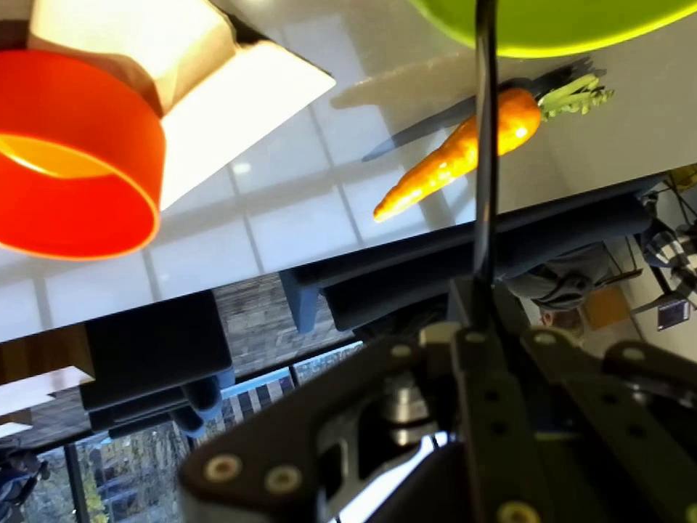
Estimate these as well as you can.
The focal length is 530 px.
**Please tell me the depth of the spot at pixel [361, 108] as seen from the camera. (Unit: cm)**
about 34.3 cm

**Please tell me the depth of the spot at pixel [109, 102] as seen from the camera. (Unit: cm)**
about 22.0 cm

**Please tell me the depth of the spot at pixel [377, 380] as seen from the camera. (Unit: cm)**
about 10.8 cm

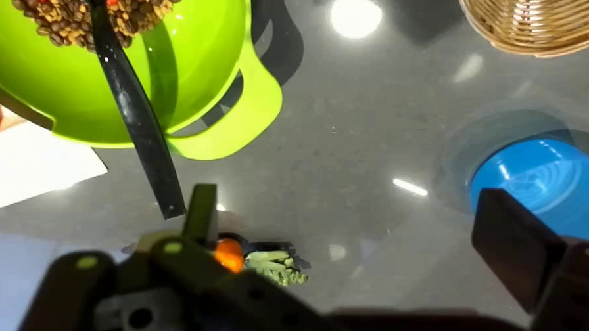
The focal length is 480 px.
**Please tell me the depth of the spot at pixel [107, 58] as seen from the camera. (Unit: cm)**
about 28.5 cm

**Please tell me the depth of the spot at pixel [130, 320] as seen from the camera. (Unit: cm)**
about 11.2 cm

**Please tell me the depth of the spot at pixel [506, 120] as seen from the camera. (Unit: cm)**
about 42.1 cm

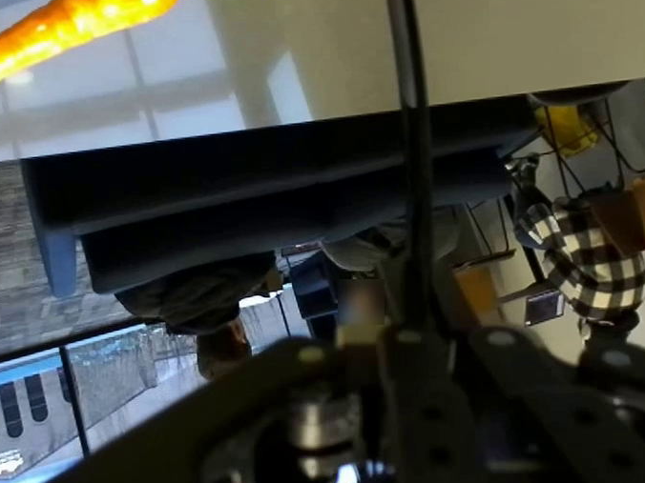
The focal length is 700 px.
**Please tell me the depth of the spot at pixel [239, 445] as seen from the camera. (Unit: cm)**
about 9.9 cm

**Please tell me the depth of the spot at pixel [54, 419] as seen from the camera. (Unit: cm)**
about 605.8 cm

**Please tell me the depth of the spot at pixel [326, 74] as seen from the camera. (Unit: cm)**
about 64.4 cm

